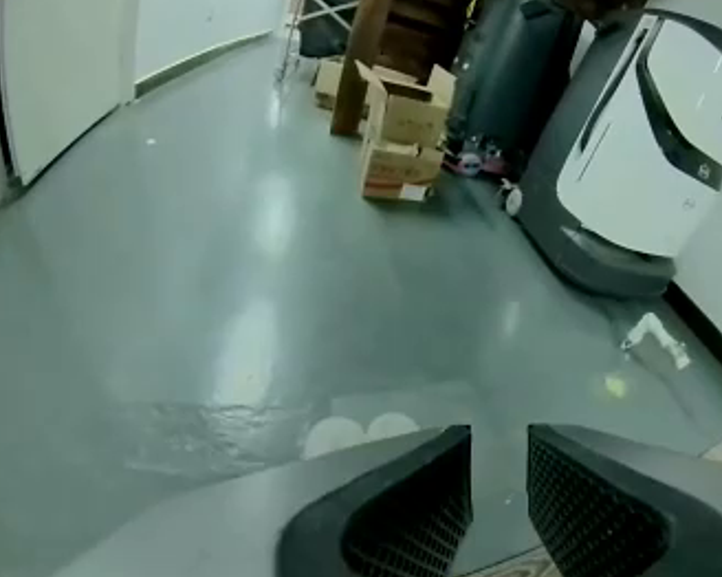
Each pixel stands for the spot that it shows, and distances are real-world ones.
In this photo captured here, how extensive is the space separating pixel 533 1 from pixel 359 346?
1660 millimetres

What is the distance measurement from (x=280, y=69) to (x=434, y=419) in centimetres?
284.2

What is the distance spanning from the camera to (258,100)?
2031 millimetres

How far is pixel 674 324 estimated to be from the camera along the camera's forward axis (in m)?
0.987

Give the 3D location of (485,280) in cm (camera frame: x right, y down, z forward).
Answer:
(40.9, -2.3, 106.1)

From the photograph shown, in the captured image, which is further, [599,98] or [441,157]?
[441,157]

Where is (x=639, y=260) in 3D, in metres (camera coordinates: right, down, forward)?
(1.008, -0.093, 0.926)

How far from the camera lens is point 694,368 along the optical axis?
811mm

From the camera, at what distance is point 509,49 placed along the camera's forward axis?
1.264 meters

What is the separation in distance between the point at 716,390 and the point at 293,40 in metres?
3.441

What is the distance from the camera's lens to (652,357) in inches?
33.44

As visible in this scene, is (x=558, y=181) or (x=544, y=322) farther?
(x=558, y=181)

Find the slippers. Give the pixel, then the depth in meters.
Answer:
[329, 434], 0.660 meters

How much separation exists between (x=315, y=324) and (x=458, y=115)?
1361 mm

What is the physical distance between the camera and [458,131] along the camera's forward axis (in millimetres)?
1608

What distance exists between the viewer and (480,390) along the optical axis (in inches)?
29.64

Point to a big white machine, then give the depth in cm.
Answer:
(657, 153), 69.5 cm

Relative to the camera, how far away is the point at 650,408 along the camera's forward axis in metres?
0.707

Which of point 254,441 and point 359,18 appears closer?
point 254,441
